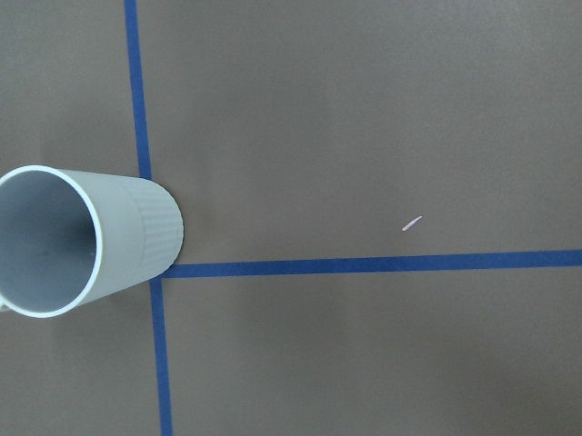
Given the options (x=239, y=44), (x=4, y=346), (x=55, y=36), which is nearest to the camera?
(x=239, y=44)

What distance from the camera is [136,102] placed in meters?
0.316

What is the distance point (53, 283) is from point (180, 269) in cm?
8.3

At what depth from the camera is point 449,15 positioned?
265 mm

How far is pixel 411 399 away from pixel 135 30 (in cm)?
32.9

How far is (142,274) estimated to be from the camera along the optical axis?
26.8 centimetres

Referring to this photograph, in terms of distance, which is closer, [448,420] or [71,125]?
[448,420]

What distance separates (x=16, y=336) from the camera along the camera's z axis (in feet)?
1.158

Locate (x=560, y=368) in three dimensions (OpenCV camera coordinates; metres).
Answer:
(0.167, 0.095, 0.261)

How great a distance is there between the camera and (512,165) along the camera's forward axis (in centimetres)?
26.1

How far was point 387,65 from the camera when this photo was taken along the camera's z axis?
27.5 cm

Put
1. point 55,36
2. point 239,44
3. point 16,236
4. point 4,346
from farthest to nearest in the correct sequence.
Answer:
point 4,346 → point 55,36 → point 239,44 → point 16,236

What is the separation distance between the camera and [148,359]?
325 millimetres

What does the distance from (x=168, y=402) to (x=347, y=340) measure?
0.489 ft

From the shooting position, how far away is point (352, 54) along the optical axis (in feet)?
0.917

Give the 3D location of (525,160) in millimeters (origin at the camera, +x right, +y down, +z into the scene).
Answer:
(144, -35, 259)

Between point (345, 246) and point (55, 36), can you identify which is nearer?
point (345, 246)

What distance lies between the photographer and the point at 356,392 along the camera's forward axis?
29.0 cm

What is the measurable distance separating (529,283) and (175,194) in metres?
0.247

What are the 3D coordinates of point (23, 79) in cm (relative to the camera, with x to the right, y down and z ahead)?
(-21.7, -11.1, 33.8)

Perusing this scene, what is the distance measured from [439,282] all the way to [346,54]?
162 millimetres

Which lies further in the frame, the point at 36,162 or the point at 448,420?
the point at 36,162

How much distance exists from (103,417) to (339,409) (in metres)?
0.192
